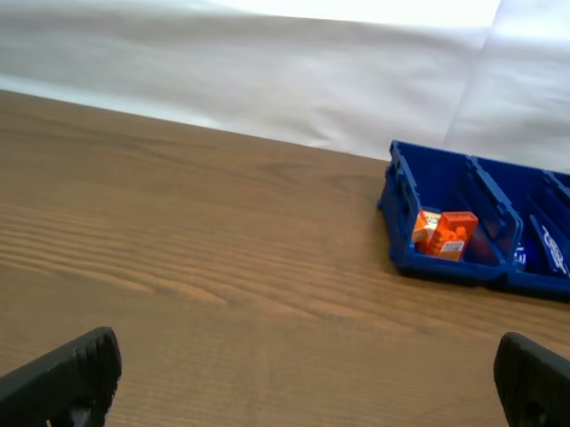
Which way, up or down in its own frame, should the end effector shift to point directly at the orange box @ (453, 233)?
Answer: Move the gripper down.
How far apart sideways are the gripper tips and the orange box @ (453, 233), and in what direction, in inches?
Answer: My estimate is 5.3 in to the right.
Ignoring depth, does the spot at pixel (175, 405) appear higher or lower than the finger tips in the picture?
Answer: In the picture, the spot at pixel (175, 405) appears lower than the finger tips.
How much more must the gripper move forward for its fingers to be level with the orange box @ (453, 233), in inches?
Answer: Approximately 10.6 in.
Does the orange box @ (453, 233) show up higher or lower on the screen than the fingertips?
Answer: The orange box @ (453, 233) is higher in the photo.
